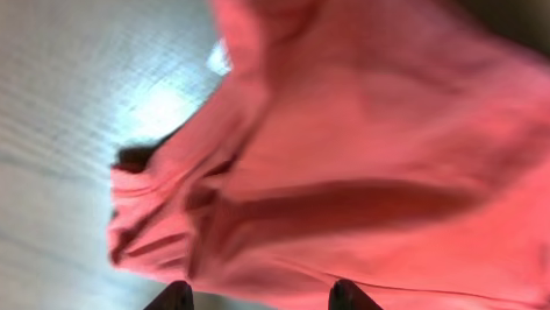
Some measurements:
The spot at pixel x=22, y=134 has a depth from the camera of 19.0 cm.
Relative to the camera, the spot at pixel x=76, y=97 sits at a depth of 18.2 cm.
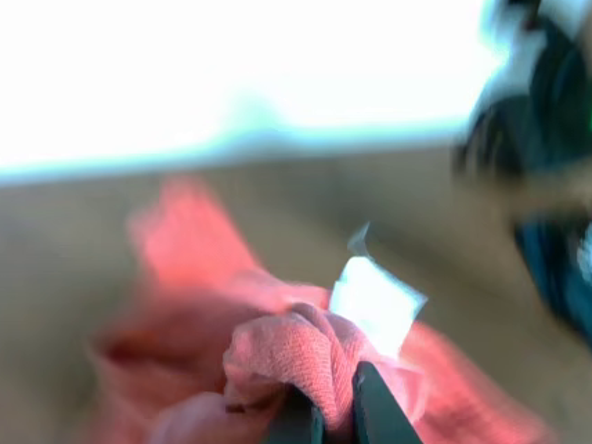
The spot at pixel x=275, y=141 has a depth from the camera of 76.0 cm.
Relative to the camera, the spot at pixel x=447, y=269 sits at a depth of 65.8 cm.
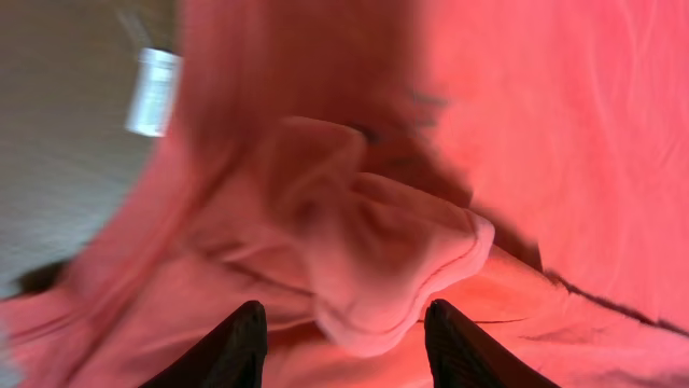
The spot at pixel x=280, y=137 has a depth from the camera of 15.7 cm.
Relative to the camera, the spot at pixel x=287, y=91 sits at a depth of 15.9 cm.
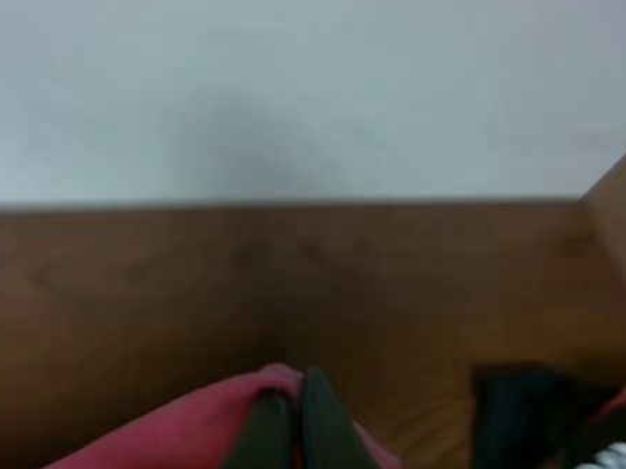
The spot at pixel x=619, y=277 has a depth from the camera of 67.6 cm.
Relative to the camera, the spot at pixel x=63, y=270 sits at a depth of 53.7 cm.
